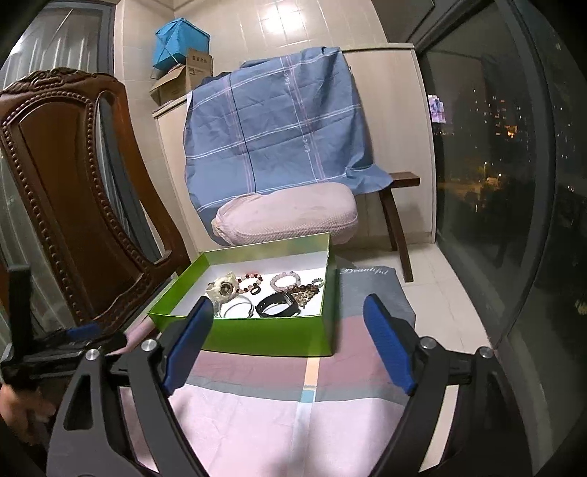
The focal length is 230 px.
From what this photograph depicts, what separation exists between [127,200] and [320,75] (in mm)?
1295

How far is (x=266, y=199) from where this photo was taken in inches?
28.45

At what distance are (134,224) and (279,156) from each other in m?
0.992

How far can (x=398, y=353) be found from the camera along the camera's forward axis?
2.60 inches

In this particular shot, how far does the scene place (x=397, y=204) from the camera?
1082 mm

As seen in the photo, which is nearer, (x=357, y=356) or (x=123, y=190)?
(x=357, y=356)

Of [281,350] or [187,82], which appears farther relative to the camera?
[187,82]

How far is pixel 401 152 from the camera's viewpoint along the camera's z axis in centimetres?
95.6

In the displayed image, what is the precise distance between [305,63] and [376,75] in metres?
0.342

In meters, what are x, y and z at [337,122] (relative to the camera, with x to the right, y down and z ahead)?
(0.222, -0.537, 0.931)

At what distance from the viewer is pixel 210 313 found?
103mm

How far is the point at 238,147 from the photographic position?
3.483 feet

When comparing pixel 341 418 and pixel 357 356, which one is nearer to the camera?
pixel 341 418

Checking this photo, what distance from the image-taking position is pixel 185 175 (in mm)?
1063

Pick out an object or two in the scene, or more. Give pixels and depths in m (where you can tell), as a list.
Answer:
- blue cloth (275,128): 1.009 m
- dark window (514,184)
- box (264,336): 0.248 m
- bangle (239,310)

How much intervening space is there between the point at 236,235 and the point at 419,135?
984mm

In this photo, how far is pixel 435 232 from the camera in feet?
3.610

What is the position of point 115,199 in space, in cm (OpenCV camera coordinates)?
(-107.0, -24.3, 106.6)
